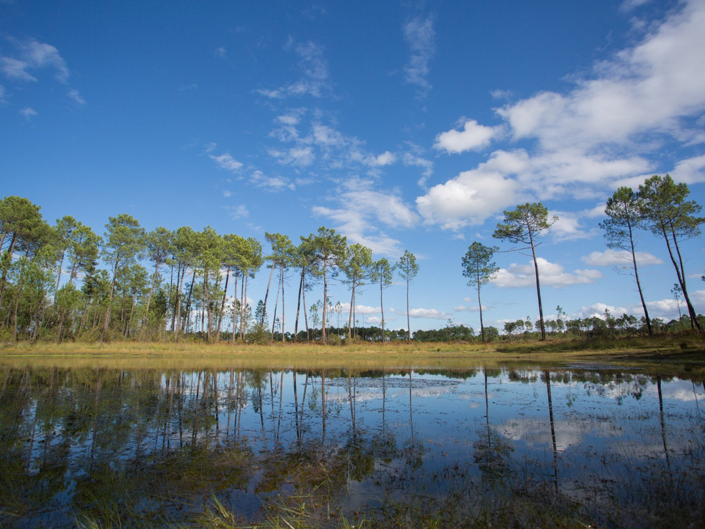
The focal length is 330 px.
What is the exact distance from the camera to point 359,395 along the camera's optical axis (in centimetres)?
1389

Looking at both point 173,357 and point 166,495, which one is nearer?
point 166,495

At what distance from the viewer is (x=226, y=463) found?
6088mm

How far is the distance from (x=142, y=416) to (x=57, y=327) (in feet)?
189

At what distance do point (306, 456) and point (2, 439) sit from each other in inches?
261

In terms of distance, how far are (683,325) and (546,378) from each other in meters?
41.6

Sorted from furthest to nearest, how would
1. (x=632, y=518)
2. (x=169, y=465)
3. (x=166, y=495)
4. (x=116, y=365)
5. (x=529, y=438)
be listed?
(x=116, y=365) → (x=529, y=438) → (x=169, y=465) → (x=166, y=495) → (x=632, y=518)

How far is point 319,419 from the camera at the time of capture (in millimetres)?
9714

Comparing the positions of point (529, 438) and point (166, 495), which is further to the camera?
point (529, 438)

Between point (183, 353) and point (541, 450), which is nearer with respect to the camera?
point (541, 450)

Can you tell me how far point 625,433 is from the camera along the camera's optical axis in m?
7.63

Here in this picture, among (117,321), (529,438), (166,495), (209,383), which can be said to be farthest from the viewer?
(117,321)

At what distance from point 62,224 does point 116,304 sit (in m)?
21.4

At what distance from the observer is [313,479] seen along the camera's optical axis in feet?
17.7

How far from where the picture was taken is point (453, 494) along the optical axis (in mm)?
4717

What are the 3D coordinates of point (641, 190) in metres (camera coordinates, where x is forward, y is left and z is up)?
(31.71, -27.29, 6.93)

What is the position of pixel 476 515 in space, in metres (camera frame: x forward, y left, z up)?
(4.07, -1.50, -3.06)

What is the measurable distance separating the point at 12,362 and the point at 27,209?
2639 centimetres

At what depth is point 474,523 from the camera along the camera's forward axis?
12.5ft

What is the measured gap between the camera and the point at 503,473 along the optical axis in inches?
217

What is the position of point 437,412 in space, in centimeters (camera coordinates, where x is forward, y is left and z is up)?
(1058, -269, -467)

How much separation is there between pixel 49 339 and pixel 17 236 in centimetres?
1374

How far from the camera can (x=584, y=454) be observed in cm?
635
